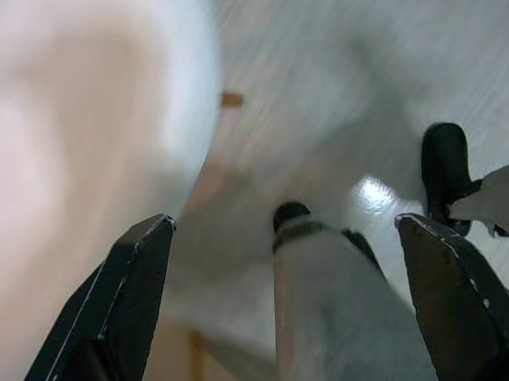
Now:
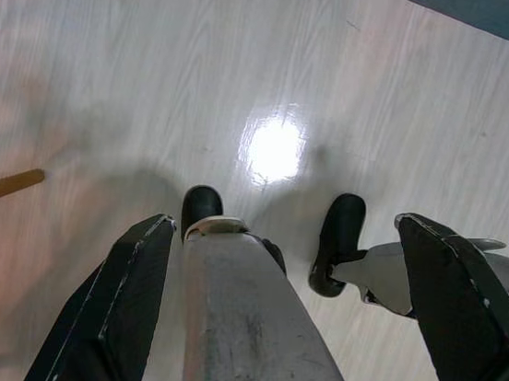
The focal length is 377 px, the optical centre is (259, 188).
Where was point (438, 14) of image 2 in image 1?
out of view
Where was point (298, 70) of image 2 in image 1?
[492, 61]
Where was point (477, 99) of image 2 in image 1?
out of view
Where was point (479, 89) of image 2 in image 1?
out of view
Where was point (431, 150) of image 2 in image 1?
out of view
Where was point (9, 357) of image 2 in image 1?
hidden
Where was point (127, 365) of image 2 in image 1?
on the gripper
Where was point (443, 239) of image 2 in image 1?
on the gripper
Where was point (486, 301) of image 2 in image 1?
on the gripper
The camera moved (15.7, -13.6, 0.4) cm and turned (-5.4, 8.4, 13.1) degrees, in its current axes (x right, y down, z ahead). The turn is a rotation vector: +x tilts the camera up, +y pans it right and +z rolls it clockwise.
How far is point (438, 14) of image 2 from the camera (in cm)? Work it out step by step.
In image 1: out of view, so can't triangulate
Estimated depth ≈ 62.2 cm
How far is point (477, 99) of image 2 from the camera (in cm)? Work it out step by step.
In image 1: out of view, so can't triangulate
Estimated depth ≈ 65.2 cm
